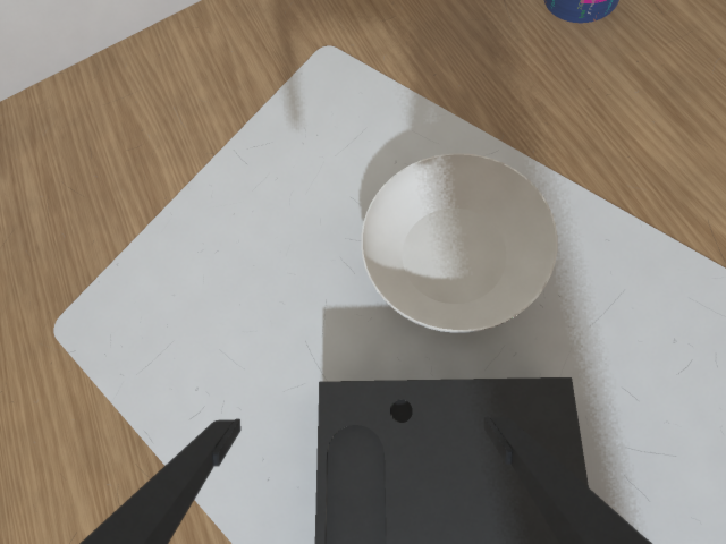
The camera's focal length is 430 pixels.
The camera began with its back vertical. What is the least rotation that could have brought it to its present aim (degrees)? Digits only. 70
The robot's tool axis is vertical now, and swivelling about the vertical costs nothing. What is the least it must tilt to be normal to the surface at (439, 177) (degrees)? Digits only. 53
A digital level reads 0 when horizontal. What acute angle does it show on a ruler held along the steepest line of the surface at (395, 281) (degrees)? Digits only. 37
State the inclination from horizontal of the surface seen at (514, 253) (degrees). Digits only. 32
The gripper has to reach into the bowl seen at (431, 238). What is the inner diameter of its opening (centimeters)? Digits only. 13.3
